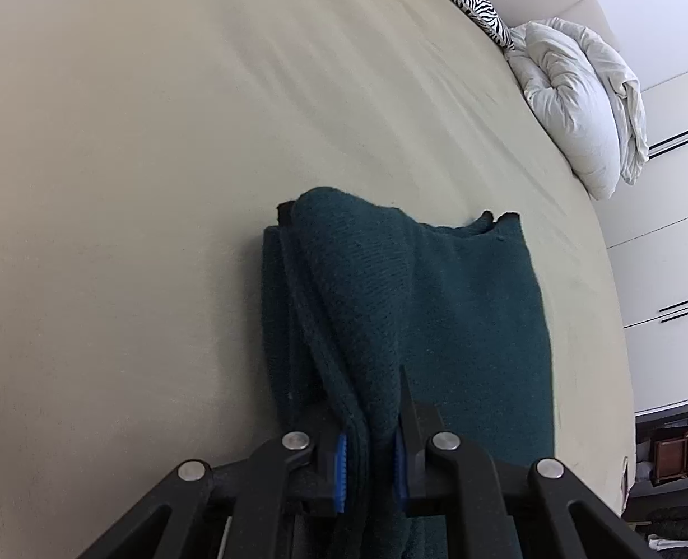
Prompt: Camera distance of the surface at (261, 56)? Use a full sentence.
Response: From where the picture was taken, the surface at (261, 56) is about 16.4 centimetres away.

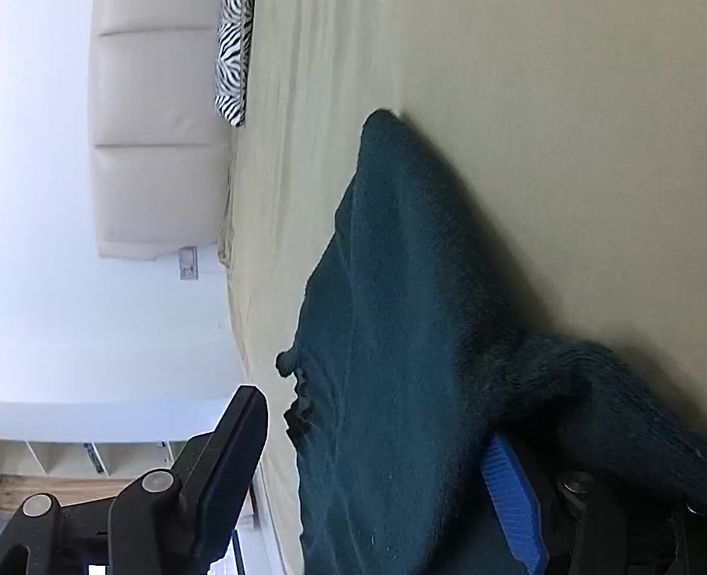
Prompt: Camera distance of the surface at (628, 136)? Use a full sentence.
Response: From where the picture was taken, the surface at (628, 136) is about 7.7 centimetres away.

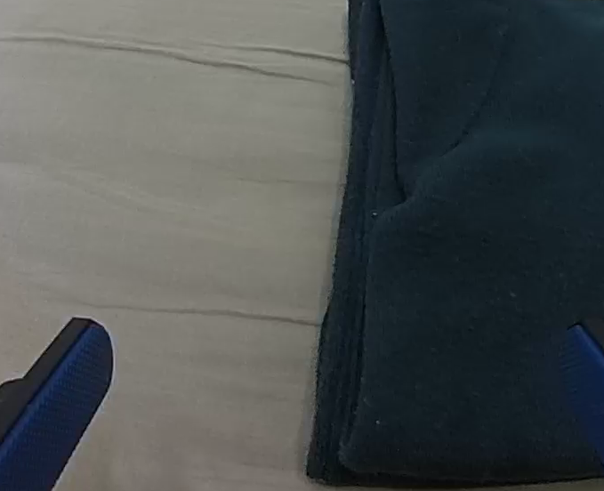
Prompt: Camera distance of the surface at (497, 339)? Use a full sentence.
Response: From where the picture was taken, the surface at (497, 339) is about 14.7 centimetres away.

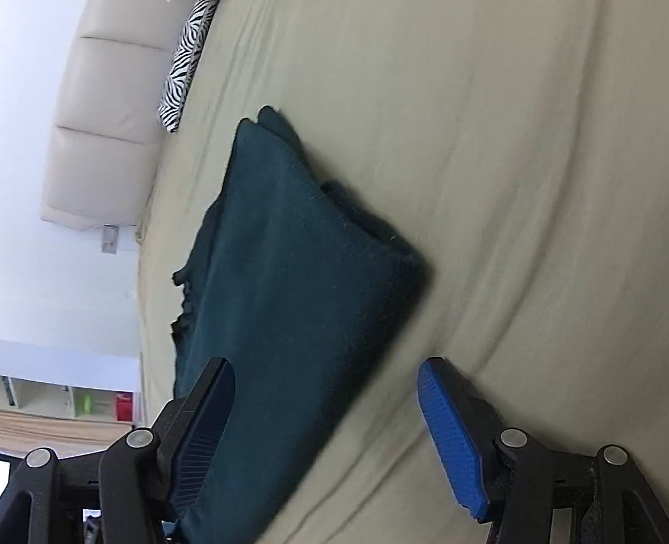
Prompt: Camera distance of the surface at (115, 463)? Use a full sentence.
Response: From where the picture was taken, the surface at (115, 463) is about 6.6 centimetres away.

